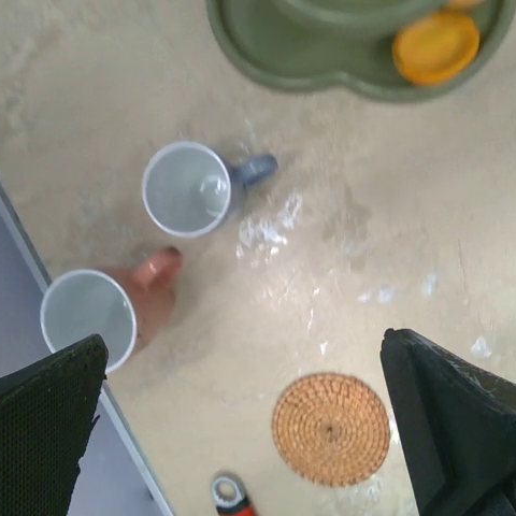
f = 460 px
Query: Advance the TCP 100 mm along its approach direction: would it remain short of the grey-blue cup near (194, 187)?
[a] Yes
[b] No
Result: [a]
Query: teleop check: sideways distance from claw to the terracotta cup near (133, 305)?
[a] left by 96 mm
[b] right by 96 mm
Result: [a]
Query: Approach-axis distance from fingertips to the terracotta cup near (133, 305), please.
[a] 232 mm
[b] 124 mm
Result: [b]
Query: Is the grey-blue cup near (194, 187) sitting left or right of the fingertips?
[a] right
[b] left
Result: [b]
